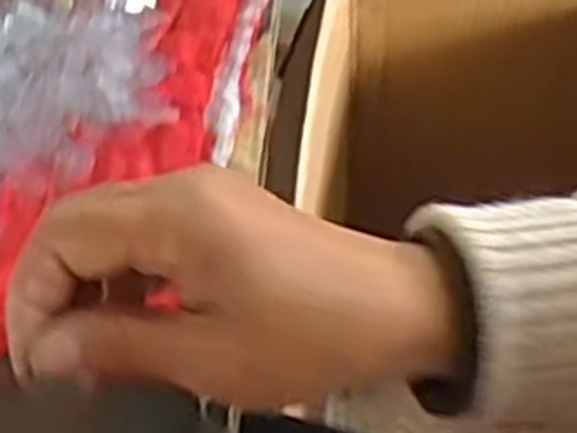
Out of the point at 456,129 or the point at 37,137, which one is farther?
the point at 456,129

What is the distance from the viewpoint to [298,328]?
1.000 ft

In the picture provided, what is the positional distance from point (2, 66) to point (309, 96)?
511 mm

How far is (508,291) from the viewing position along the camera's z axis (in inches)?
12.49

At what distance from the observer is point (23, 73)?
0.493 metres

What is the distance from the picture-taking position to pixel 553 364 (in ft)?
1.072

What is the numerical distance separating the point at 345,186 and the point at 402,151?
0.211 feet

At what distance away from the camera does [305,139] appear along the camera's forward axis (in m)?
0.993

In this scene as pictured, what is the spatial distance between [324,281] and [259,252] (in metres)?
0.022

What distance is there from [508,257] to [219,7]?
254 millimetres

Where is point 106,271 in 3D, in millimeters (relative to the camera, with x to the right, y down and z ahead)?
(-53, 16, 300)

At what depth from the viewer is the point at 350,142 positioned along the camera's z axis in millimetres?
995

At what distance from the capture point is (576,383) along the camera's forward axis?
331 mm

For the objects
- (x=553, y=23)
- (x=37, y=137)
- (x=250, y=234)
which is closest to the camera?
(x=250, y=234)

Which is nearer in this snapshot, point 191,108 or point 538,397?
point 538,397

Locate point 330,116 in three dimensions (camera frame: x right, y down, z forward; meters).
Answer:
(0.039, -0.095, 0.981)

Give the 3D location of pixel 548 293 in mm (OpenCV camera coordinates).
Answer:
(78, 23, 320)

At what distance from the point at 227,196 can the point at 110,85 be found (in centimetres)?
19.9

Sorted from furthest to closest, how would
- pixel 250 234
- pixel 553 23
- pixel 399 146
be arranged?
pixel 399 146 → pixel 553 23 → pixel 250 234

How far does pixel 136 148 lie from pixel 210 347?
18.5 cm

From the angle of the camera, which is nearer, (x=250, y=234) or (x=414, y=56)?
(x=250, y=234)

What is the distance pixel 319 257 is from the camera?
0.311 m

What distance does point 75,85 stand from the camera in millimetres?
488
